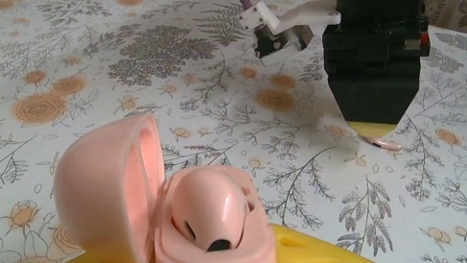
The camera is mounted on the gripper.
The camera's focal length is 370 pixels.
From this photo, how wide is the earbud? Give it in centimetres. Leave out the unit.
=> 1.3
